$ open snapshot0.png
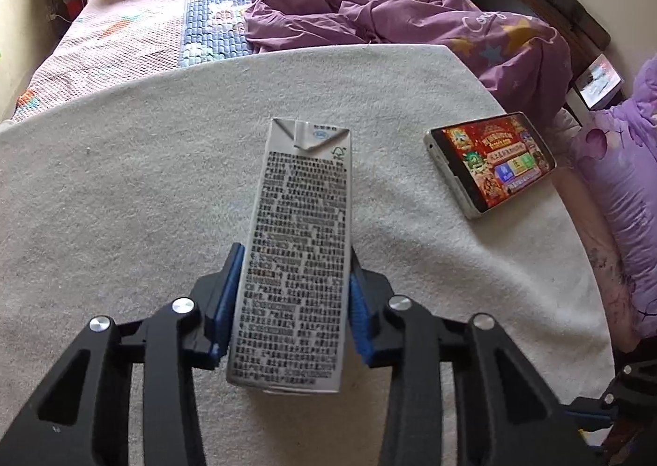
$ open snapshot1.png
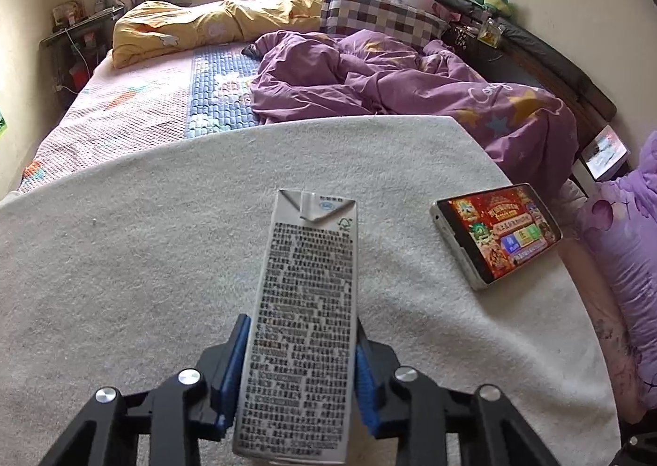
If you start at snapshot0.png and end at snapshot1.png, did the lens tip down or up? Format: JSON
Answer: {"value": "up"}
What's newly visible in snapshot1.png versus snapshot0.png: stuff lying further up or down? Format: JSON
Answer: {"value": "up"}
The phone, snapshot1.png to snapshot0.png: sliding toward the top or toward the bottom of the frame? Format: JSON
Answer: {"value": "toward the top"}
